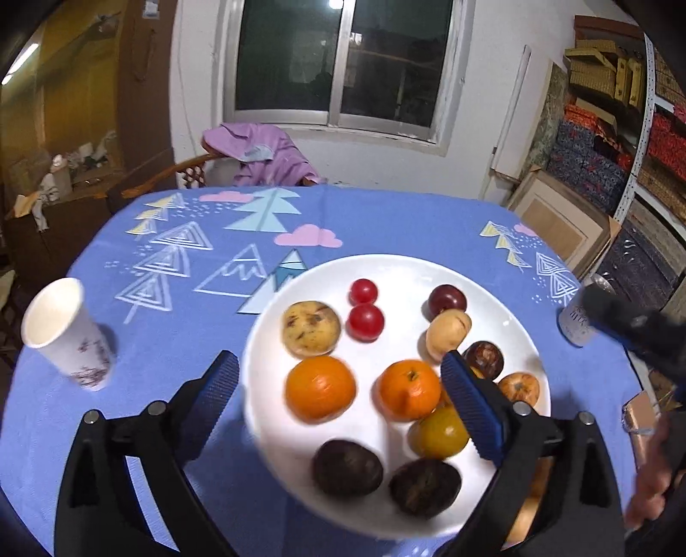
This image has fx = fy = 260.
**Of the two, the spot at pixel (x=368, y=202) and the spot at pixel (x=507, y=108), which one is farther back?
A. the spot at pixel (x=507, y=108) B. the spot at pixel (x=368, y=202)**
A. the spot at pixel (x=507, y=108)

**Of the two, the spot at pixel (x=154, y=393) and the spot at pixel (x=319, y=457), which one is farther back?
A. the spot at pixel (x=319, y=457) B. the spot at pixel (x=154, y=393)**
B. the spot at pixel (x=154, y=393)

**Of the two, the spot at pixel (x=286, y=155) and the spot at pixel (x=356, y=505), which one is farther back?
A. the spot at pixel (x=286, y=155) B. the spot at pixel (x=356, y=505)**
A. the spot at pixel (x=286, y=155)

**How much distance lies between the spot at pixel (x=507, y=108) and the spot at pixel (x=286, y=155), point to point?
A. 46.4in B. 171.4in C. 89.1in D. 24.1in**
A. 46.4in

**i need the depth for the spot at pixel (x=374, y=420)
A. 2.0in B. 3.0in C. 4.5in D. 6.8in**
D. 6.8in

